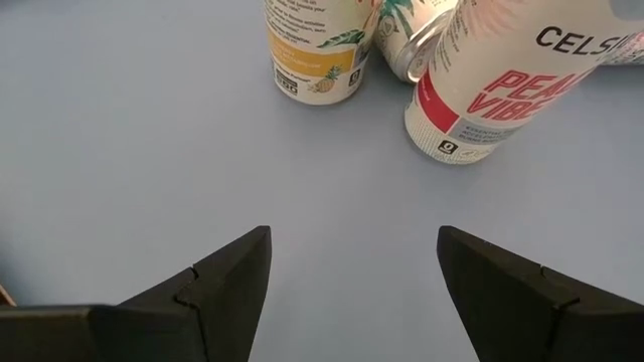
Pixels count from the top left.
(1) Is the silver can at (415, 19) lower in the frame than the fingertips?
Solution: no
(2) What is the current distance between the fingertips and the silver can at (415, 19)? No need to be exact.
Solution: 12 cm
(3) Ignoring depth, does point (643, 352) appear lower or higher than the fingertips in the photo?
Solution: lower
